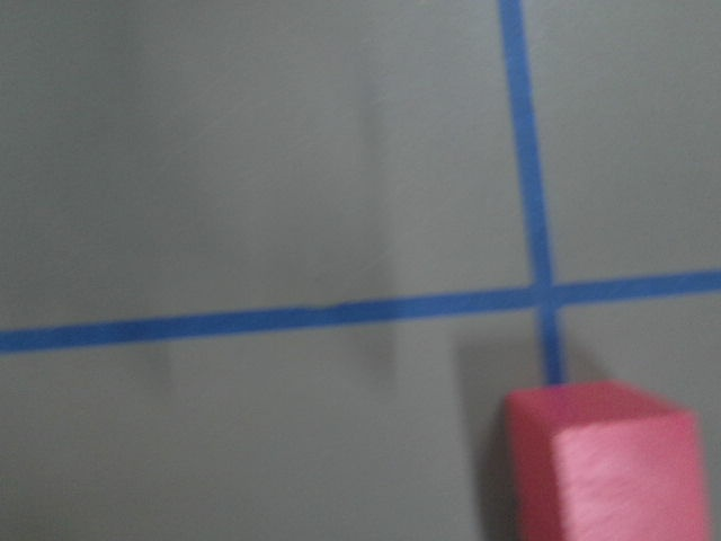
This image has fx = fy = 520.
From the viewpoint of this photo, pixel (455, 85) is 23 cm away.
In terms of distance to the camera, between pixel (599, 428) and pixel (49, 442) the larger belongs to pixel (49, 442).
The estimated depth of pixel (383, 61) from the camera is 23 cm.
From where the picture was taken, pixel (134, 126) is about 23 cm away.
